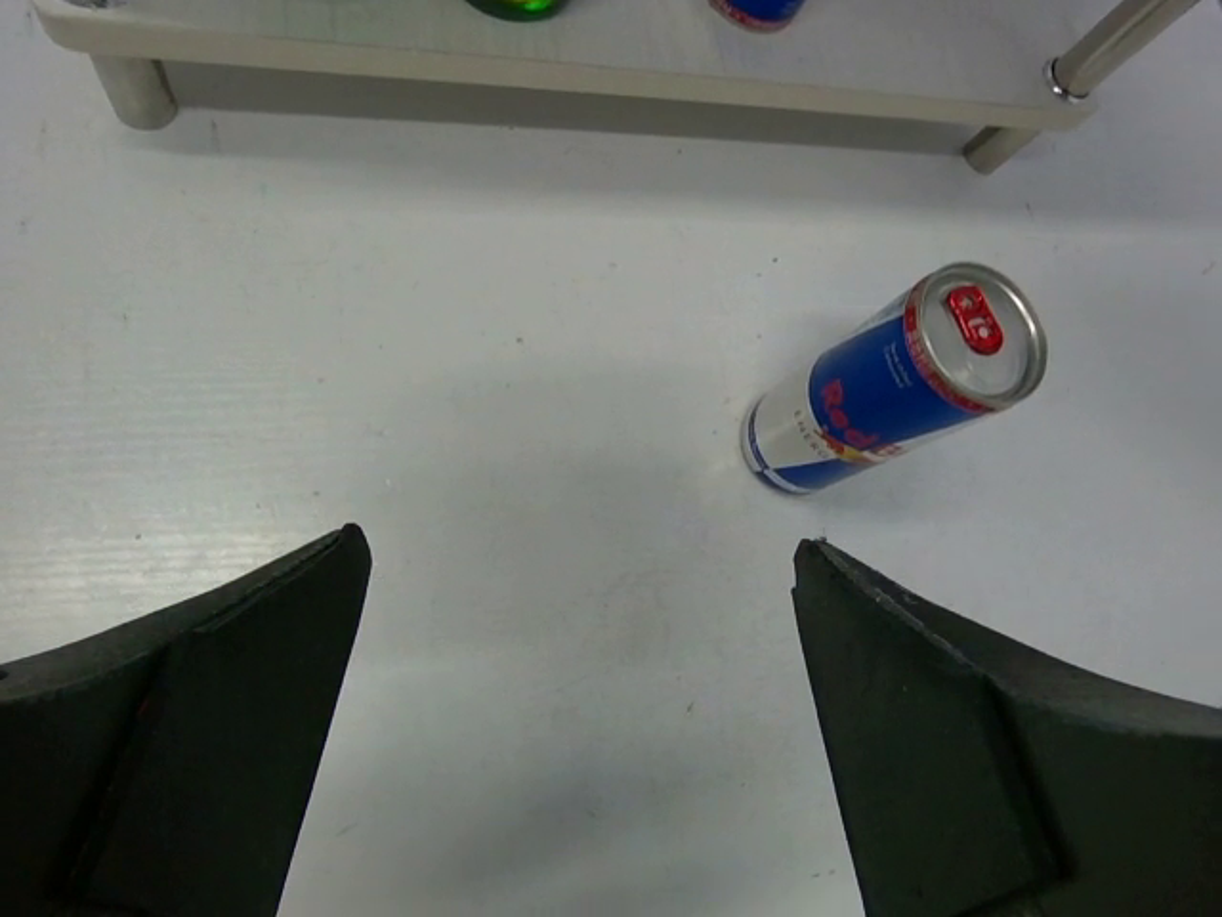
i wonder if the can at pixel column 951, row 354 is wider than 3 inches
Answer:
nope
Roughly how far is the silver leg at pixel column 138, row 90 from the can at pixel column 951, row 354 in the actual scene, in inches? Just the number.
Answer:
12.9
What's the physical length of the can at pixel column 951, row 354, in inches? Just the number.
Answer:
5.4
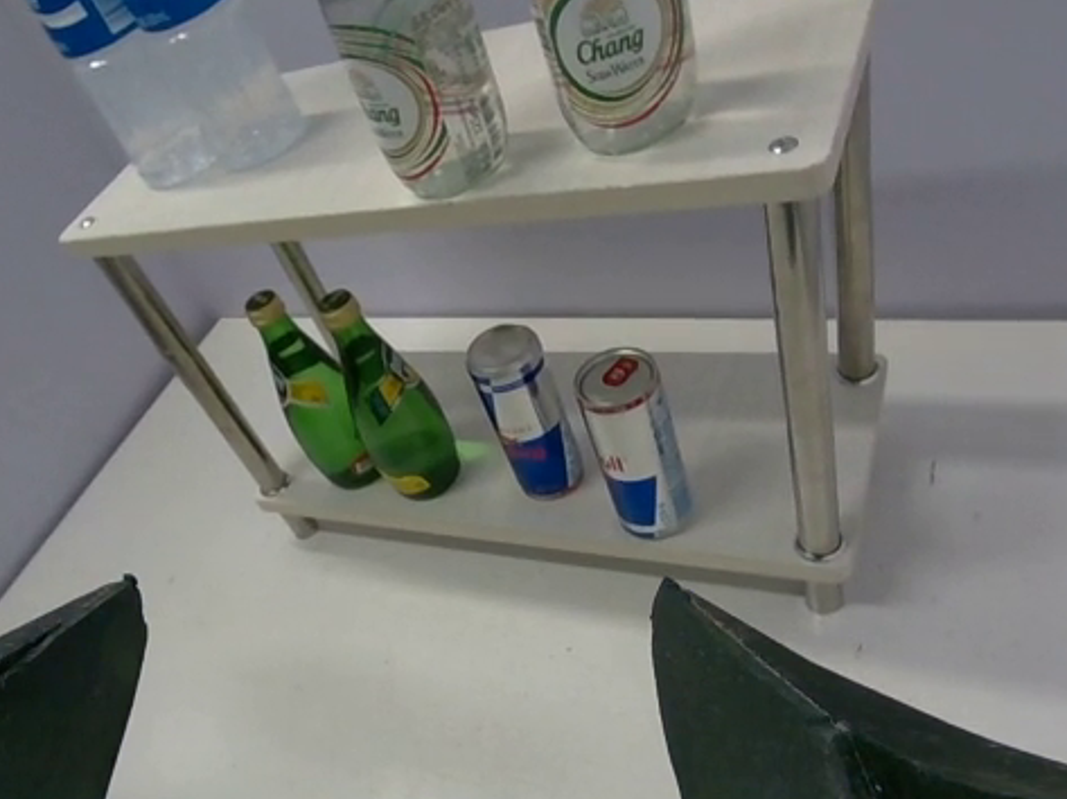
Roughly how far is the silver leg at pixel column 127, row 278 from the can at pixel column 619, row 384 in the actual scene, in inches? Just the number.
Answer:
14.1
